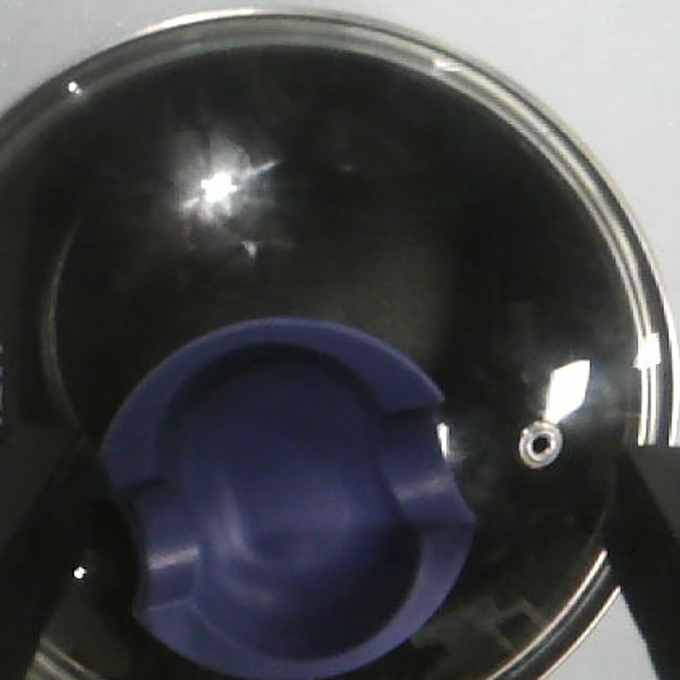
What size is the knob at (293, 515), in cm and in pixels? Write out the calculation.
True size ~ 5.9 cm
Endpoints: (251, 321), (329, 676)
Apparent size = sqrt((329 - 251)**2 + (676 - 321)**2) = 363 px
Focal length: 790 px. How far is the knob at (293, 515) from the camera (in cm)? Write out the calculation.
Depth = focal length * true size / apparent size = 790 * 5.9 / 363 = 12.8 cm
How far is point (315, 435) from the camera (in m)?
0.13
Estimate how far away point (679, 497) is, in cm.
9.3
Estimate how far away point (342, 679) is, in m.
0.19
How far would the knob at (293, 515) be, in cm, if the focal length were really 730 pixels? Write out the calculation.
Depth = focal length * true size / apparent size = 730 * 5.9 / 363 = 11.9 cm
